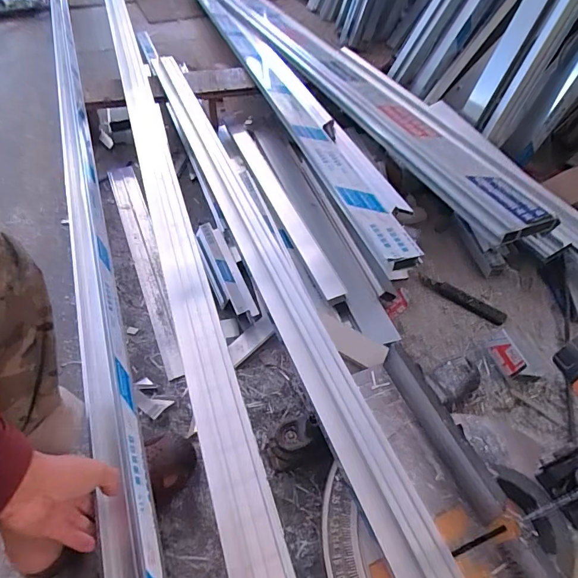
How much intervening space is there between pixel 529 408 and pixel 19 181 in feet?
4.391

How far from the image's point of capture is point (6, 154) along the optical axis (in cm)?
124.6

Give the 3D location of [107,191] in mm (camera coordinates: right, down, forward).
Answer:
(-483, -259, 1109)

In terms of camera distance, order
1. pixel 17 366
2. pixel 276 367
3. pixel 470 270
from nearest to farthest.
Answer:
pixel 17 366, pixel 276 367, pixel 470 270

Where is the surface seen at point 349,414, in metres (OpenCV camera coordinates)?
(0.084, 0.173, 0.574)

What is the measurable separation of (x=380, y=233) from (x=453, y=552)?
437 millimetres

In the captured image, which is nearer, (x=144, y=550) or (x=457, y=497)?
(x=144, y=550)

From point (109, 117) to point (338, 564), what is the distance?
1.242 metres

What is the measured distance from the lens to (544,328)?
0.811m

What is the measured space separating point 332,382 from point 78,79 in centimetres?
133.4

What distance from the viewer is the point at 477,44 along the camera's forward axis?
3.675 ft

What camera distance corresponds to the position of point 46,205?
1086mm

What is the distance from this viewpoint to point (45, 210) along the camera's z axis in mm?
1072

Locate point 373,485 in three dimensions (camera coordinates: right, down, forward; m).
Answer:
(0.105, 0.245, 0.519)

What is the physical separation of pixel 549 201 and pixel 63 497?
1.008m

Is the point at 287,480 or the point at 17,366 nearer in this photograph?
the point at 17,366

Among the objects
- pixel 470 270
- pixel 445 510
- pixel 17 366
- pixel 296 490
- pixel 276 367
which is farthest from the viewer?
pixel 470 270

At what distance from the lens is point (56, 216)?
1.052 metres

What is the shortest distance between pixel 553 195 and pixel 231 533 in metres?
0.920

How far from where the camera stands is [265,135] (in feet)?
4.029

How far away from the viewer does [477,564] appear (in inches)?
18.05

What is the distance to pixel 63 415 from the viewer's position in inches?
19.71

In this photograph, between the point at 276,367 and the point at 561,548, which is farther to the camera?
the point at 276,367
